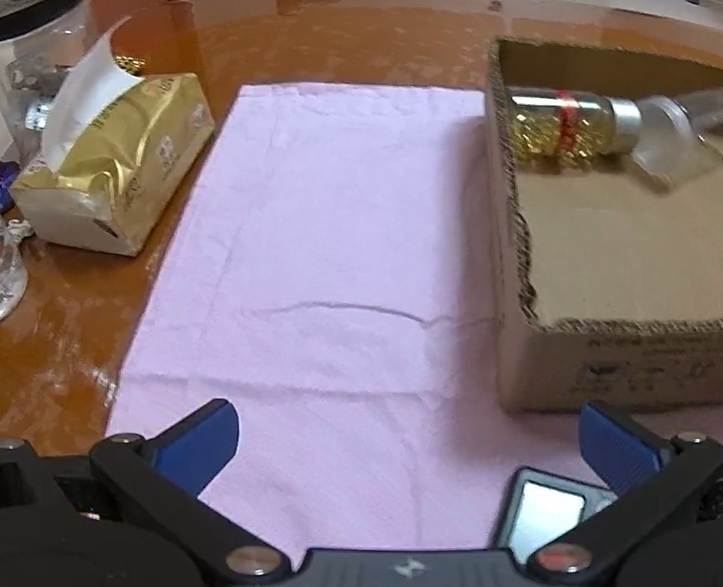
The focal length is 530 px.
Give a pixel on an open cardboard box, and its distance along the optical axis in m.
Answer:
[685,364], 0.193 m

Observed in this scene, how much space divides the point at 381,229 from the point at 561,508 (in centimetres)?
18.8

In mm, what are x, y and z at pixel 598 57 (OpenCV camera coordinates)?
(168, -171, 325)

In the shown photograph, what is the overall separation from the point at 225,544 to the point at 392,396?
0.189 m

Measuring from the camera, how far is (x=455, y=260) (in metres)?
0.297

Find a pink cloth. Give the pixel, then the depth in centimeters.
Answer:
[331, 258], 30.4 centimeters

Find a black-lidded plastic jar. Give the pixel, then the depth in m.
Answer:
(37, 45), 0.303 m

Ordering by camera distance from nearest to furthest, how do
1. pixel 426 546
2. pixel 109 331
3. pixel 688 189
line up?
pixel 426 546 < pixel 109 331 < pixel 688 189

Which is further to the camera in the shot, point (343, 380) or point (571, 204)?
point (571, 204)

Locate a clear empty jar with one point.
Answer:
(685, 130)

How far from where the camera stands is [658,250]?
277 mm

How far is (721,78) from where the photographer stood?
0.313 meters

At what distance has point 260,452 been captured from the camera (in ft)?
0.778

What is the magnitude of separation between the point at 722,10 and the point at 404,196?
136.83 inches

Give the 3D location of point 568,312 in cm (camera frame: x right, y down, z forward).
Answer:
(10.6, 1.0, 25.5)

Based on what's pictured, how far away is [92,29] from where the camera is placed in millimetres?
341

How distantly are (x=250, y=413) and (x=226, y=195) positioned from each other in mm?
161

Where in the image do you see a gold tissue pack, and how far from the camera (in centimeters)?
[118,166], 29.4 centimeters

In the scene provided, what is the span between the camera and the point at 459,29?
47.8 centimetres

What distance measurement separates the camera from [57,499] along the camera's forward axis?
7.1 cm

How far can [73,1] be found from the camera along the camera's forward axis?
1.011 feet

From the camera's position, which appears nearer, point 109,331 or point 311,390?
point 311,390
